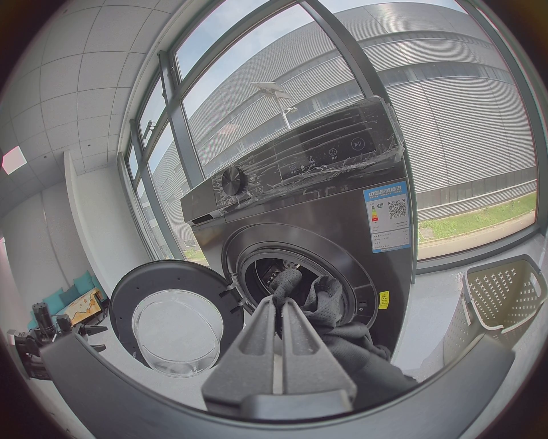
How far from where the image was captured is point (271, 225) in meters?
0.31

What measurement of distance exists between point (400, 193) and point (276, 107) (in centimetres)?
95.2

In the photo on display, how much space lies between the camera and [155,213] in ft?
7.09

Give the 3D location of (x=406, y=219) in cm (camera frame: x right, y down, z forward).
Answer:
(20.3, 0.1, 18.1)

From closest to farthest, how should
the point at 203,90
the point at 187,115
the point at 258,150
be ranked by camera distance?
the point at 258,150 → the point at 203,90 → the point at 187,115

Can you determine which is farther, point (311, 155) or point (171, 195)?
point (171, 195)

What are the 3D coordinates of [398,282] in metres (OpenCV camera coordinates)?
(0.235, 0.120, 0.214)

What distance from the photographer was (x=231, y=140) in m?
1.07

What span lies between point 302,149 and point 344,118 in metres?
0.08

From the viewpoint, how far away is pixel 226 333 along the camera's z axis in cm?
43.1

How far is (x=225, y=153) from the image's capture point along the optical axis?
1.14 meters

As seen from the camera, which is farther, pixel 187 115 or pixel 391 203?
pixel 187 115

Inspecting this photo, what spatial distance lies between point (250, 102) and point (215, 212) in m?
0.96

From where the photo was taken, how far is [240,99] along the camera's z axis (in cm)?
90.6

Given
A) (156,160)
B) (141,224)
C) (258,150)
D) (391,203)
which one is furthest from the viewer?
(141,224)

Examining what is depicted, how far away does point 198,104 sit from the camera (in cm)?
110.5

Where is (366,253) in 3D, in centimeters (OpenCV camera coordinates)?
(16.1, 6.1, 23.1)

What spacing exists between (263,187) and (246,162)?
0.07 meters

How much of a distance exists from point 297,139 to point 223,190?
0.617 feet

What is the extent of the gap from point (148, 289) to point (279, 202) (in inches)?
17.37

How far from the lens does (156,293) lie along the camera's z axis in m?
0.33

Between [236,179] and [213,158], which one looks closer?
[236,179]

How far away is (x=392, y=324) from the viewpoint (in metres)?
0.24
